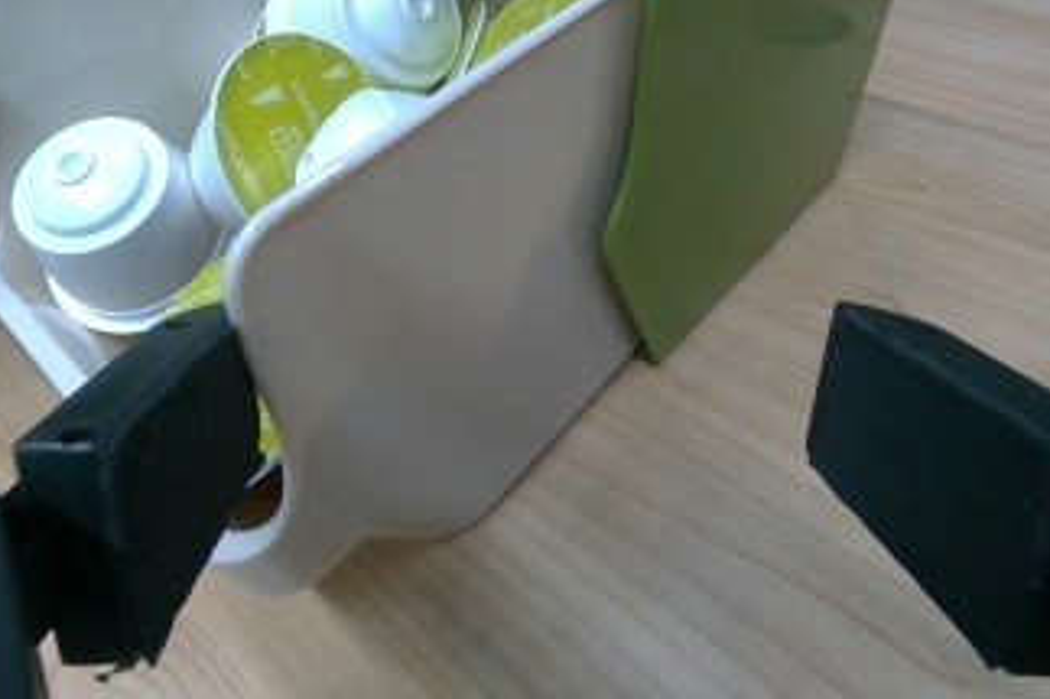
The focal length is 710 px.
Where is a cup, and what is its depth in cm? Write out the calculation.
Pixel: (118, 229)
Endpoints: (43, 262), (189, 183)
Size in pixels = sqrt((189 - 43)**2 + (262 - 183)**2) = 166 px
Real size ~ 3.6 cm
Distance = focal length * real size / size in pixels = 710 * 3.6 / 166 = 15.4 cm
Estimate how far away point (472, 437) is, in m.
0.150
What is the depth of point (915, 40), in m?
0.321
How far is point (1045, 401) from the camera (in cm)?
6.9
